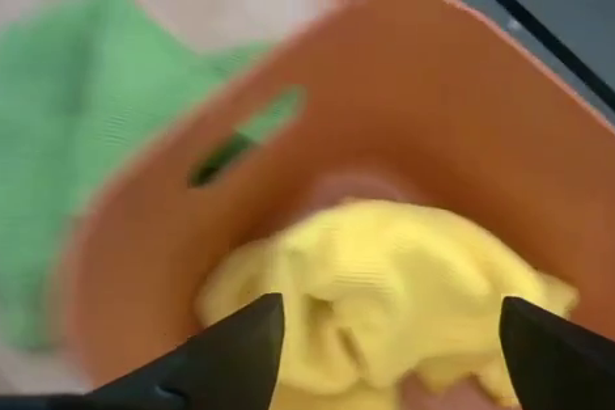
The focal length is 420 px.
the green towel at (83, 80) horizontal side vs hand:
left
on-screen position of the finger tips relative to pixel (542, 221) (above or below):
below
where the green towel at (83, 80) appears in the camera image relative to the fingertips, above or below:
above
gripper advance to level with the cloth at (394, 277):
5 centimetres
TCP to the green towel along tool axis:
12 centimetres
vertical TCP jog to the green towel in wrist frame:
up by 6 centimetres
